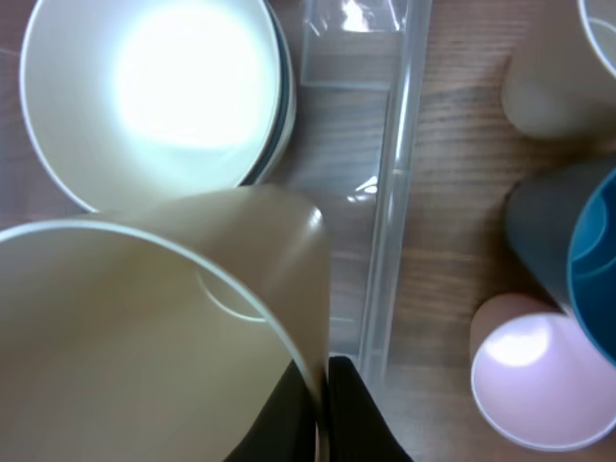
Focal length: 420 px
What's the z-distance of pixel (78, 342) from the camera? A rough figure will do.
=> 5 inches or so.
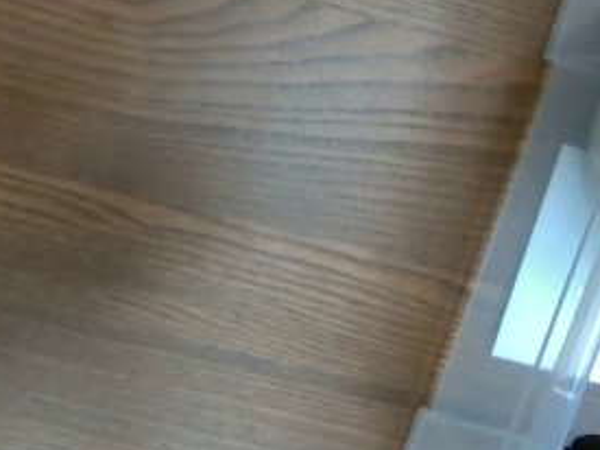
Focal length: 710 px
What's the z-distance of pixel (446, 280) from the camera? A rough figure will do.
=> 16 inches or so.
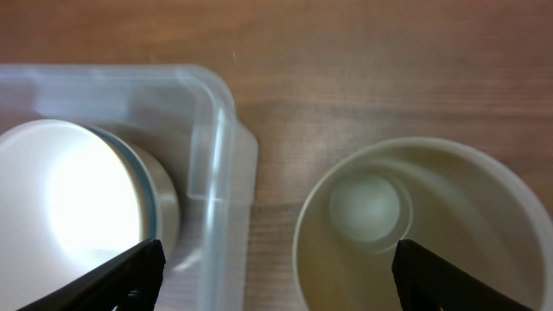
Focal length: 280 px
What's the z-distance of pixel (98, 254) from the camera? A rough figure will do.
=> 11 inches or so.
